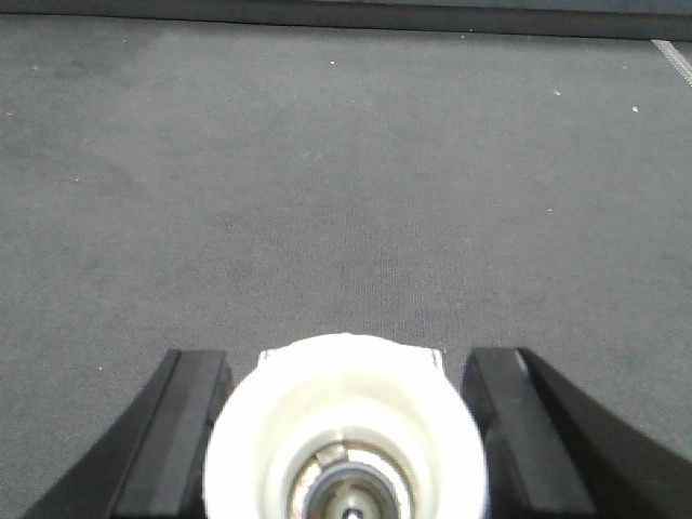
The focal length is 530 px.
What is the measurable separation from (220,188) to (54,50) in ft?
1.41

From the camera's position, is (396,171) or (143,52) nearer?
(396,171)

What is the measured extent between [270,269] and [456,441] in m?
0.40

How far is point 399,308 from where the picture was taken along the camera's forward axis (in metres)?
0.45

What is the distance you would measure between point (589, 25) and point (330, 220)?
590 mm

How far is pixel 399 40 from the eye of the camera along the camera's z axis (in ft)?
2.70

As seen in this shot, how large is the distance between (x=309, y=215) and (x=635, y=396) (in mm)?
315

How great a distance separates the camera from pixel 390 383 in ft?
0.33

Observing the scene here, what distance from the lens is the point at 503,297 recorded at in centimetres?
45.9

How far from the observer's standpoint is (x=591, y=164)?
60.3cm

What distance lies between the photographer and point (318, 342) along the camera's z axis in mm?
108

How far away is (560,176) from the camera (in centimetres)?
58.5

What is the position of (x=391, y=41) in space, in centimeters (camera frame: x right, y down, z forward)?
(7.1, -30.6, 82.0)

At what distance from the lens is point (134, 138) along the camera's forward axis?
2.049ft

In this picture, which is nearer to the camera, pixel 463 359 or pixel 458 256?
pixel 463 359

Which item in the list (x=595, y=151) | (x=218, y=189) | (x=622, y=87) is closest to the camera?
(x=218, y=189)

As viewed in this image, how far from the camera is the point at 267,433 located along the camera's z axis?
94mm

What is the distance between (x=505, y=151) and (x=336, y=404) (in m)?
0.56

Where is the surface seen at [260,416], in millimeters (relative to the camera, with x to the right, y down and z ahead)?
(-15, 30, 93)

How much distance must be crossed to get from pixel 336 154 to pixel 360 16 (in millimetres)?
343

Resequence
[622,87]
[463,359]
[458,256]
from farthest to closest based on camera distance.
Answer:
[622,87] > [458,256] > [463,359]

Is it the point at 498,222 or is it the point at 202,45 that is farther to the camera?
the point at 202,45

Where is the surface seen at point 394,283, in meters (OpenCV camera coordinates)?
(0.042, 0.037, 0.466)
